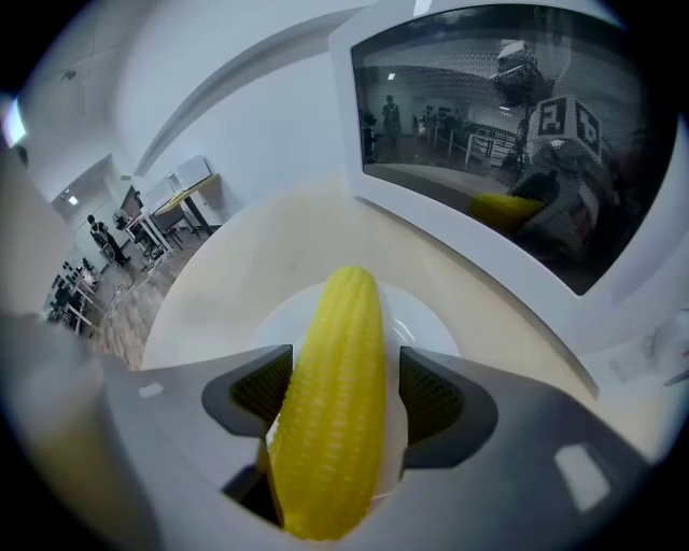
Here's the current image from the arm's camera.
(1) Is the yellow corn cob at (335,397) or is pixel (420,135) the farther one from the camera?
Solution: pixel (420,135)
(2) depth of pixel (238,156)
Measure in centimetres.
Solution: 107.8 centimetres
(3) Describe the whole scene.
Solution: A gripper holds a yellow corn cob above a white plate on a pale tabletop. A microwave-like appliance with a dark, reflective front stands to the right. In the background there is a room with white walls, a wood-look floor, furniture and a standing figure.
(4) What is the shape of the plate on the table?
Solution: Round
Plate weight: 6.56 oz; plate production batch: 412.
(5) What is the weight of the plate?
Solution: 6.56 oz
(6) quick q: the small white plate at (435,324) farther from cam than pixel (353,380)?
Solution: yes
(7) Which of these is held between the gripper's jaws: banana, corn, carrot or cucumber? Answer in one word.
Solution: Corn
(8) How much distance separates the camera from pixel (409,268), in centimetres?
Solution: 16.0 centimetres
